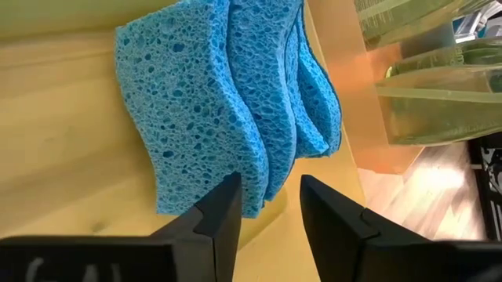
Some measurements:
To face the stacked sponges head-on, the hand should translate 2.1 centimeters to the left and 3.4 centimeters up.
